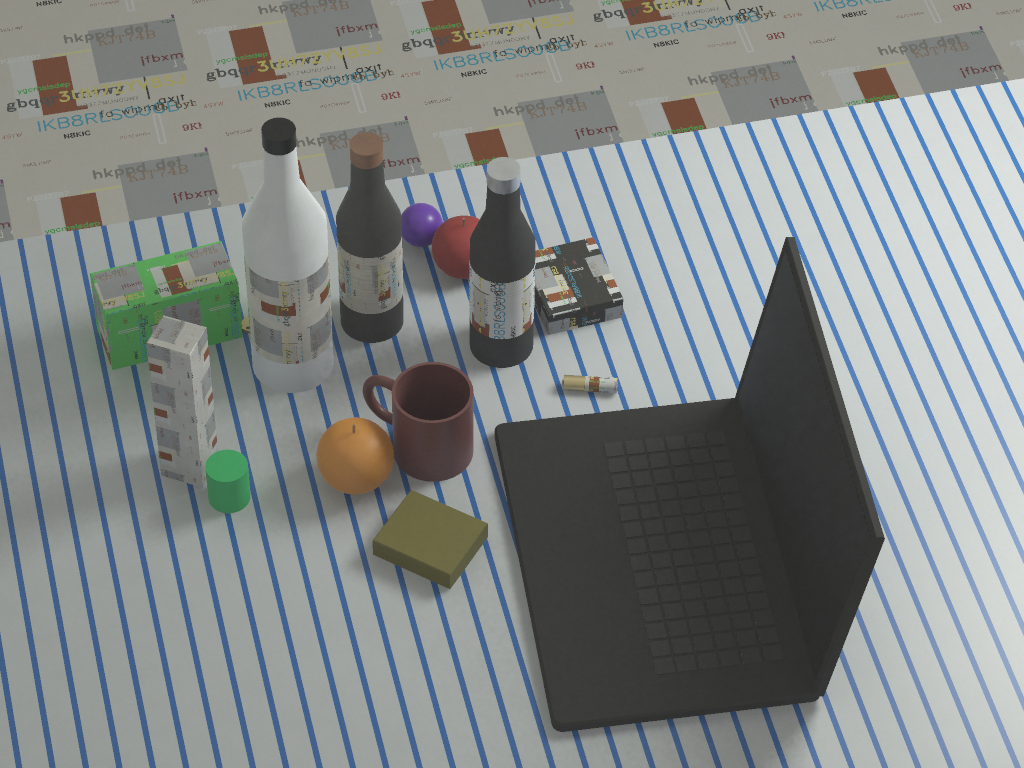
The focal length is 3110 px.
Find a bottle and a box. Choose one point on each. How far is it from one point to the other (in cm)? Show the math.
Bottle: at (287, 271), depth ≈ 276.6 cm
Box: at (430, 539), depth ≈ 274.6 cm
Difference in the image plane ≈ 27.0 cm
Depth difference = 276.6 − 274.6 = 2.0 cm
Distance = √(difference in the image plane² + depth difference²) = √(27.0² + 2.0²) = 27.1 cm
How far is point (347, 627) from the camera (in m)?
2.71
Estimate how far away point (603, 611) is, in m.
2.71
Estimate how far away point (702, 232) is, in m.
3.03
